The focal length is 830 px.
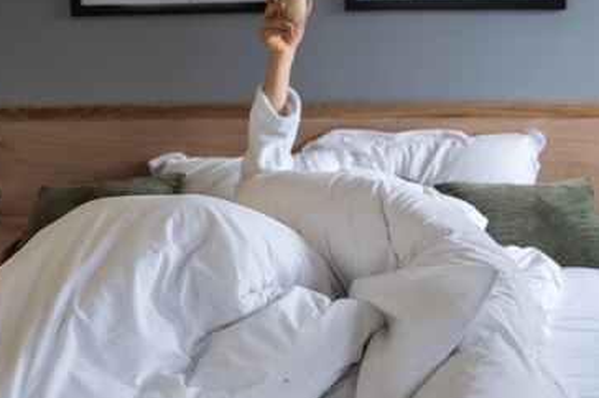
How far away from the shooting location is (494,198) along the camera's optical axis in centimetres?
221

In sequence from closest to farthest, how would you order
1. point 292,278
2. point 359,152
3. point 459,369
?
point 459,369 < point 292,278 < point 359,152

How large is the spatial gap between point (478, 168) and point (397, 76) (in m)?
0.42

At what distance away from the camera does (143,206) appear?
137 centimetres

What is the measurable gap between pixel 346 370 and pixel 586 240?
44.4 inches

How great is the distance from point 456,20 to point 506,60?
20cm

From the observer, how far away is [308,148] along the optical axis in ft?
8.19

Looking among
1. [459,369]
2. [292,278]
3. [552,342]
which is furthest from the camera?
[552,342]

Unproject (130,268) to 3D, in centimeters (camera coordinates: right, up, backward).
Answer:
(-25, -10, -124)

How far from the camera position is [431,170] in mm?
2389

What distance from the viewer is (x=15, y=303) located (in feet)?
4.15

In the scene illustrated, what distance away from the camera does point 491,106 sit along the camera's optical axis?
8.32 ft

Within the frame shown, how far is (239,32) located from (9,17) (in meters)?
0.73

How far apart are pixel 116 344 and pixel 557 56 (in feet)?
5.98

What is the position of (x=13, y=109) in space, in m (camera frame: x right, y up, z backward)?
(-0.91, 0.29, -2.64)

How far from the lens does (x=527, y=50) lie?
8.28 ft

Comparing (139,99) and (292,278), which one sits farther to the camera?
(139,99)

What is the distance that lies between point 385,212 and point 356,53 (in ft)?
3.76

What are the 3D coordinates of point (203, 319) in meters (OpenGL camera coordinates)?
(-0.15, -0.19, -1.27)

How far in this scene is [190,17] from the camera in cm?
258

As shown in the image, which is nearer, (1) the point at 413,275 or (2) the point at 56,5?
(1) the point at 413,275

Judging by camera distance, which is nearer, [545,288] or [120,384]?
[120,384]

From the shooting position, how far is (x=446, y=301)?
1.18 m
